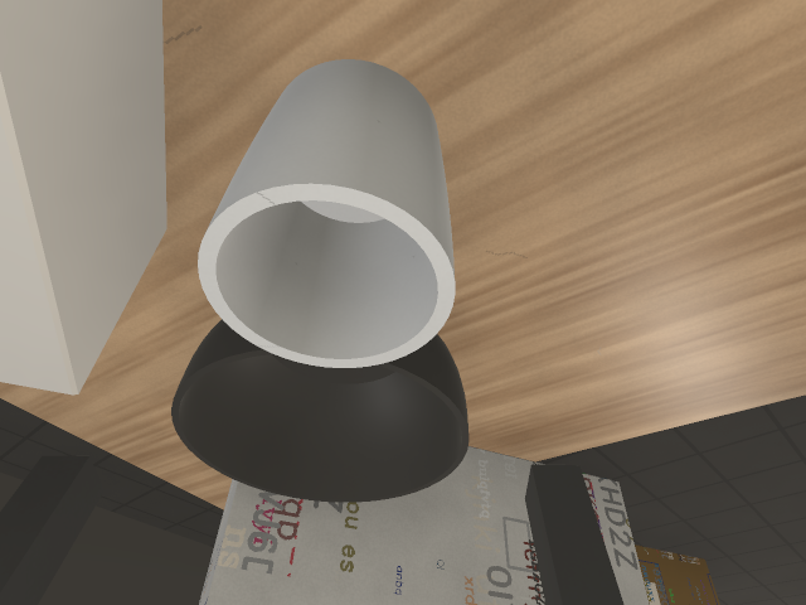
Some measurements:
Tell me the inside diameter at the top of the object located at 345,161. approx. 40 mm
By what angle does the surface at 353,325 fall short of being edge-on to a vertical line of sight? approx. 1°
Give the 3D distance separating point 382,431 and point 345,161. approx. 133 mm
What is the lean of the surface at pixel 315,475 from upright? approx. 3°
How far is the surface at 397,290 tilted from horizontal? approx. 88°
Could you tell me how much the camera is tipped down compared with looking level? approx. 44°
